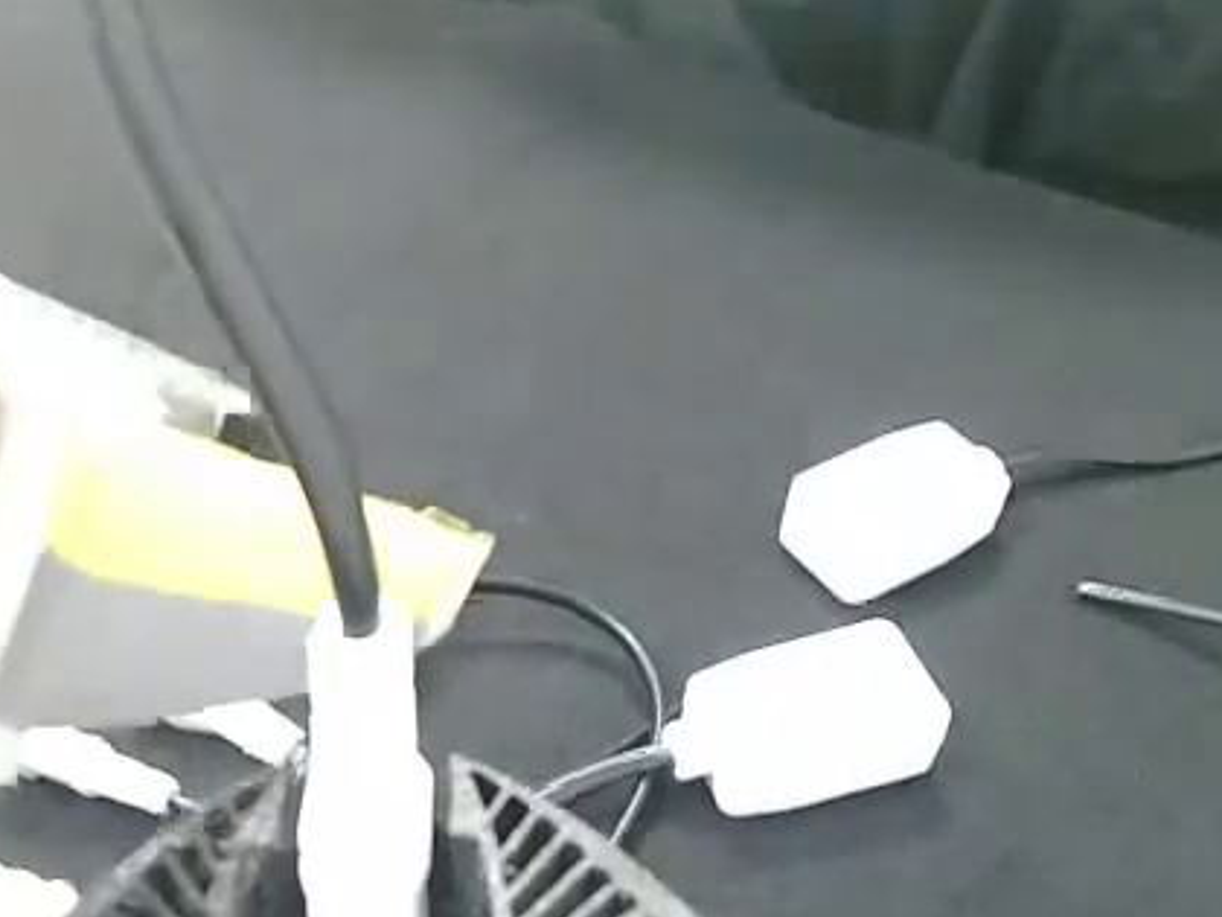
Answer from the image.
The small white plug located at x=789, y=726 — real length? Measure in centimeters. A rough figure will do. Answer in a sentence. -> Measured along its longest side, the small white plug located at x=789, y=726 is about 6 cm.
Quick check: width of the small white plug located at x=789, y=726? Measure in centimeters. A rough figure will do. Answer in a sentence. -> Side to side, the width of the small white plug located at x=789, y=726 is about 3 cm.
